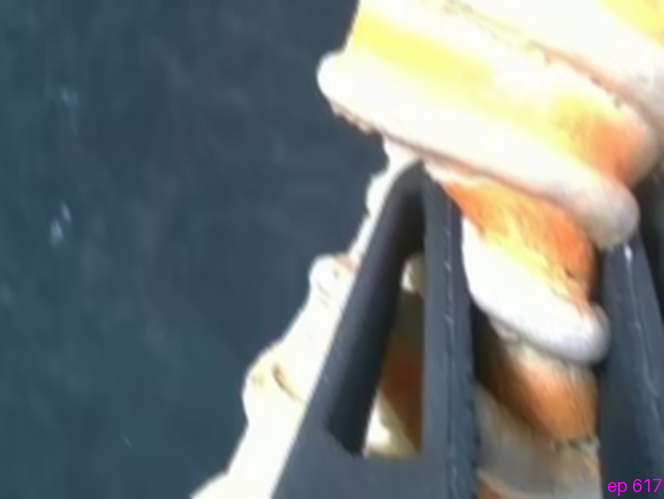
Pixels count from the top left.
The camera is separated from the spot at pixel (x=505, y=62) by 10 centimeters.
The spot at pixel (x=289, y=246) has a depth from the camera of 24 centimeters.
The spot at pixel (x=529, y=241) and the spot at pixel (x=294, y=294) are 14 centimeters apart.
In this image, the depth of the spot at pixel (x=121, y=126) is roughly 24 centimeters.
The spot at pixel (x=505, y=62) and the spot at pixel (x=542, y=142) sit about 1 centimeter from each other.
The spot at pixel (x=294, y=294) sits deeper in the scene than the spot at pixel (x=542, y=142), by 14 centimeters.
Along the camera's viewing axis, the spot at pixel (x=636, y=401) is 8 centimeters out.
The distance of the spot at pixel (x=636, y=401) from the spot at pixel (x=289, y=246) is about 16 centimeters.
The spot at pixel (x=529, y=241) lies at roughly 10 centimeters from the camera.
